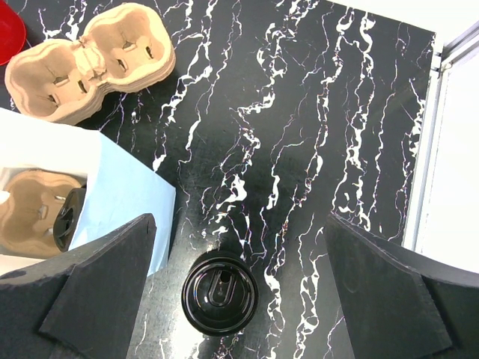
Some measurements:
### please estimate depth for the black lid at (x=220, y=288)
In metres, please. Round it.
I'd say 0.35 m.

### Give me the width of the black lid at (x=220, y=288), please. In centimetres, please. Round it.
About 9 cm.

